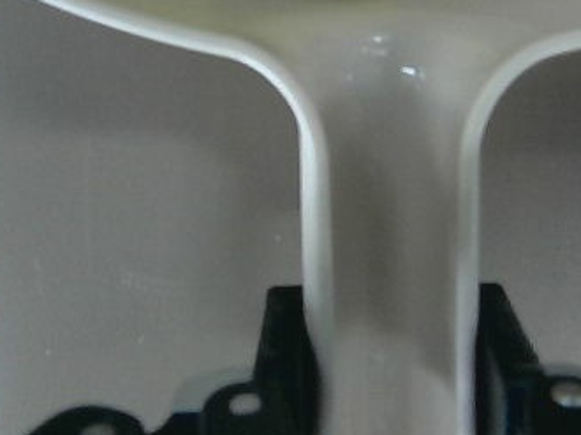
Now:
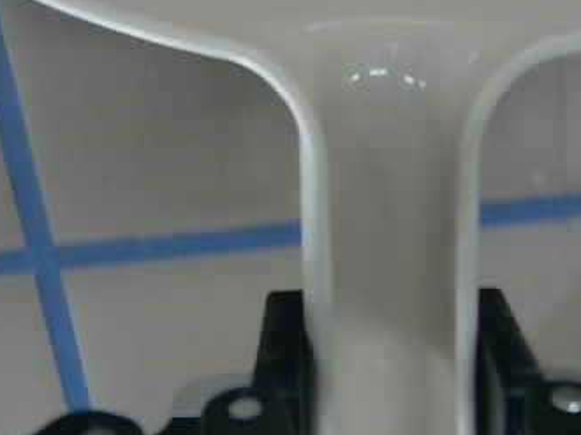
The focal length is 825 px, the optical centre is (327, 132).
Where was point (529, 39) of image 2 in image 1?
moved
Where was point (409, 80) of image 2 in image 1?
moved
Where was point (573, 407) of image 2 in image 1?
on the gripper
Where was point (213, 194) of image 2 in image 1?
out of view
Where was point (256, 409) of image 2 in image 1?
on the gripper
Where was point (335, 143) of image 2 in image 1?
moved
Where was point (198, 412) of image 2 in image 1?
on the gripper
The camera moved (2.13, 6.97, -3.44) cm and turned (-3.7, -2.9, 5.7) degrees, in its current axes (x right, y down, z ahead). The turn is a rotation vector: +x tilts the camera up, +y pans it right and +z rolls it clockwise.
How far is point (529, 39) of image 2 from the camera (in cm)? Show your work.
Same point in image 1: it moved, so can't triangulate
Estimated depth ≈ 13.3 cm
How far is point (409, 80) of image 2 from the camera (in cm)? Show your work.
Same point in image 1: it moved, so can't triangulate
Estimated depth ≈ 14.0 cm
